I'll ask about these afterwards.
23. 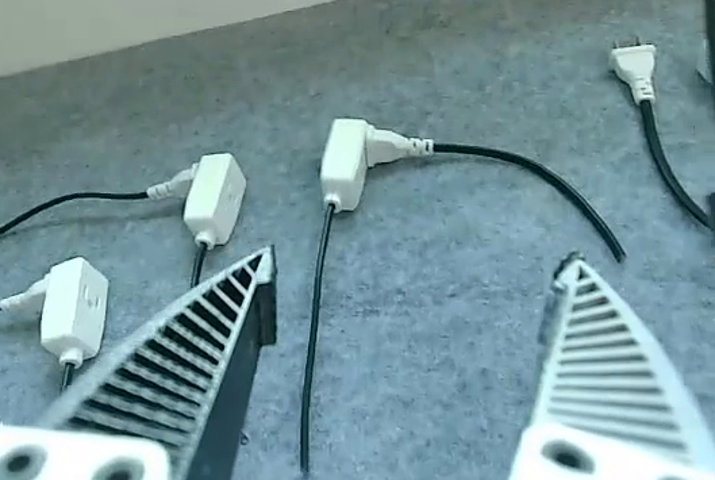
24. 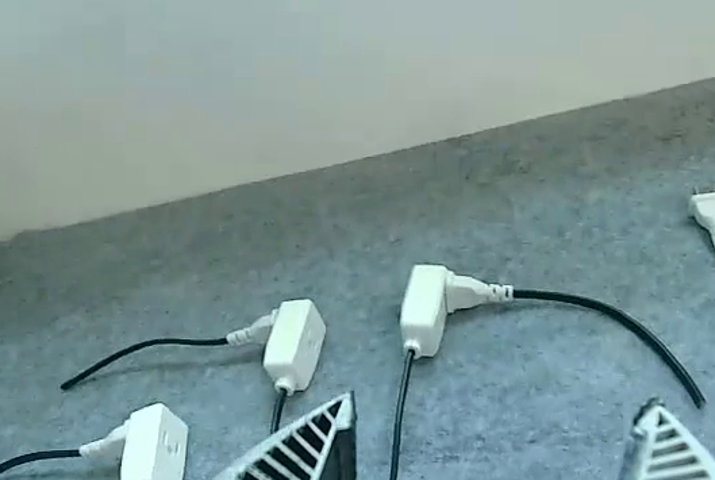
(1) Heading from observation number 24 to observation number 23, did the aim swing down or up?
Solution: down
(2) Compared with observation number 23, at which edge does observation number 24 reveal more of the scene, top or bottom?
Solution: top
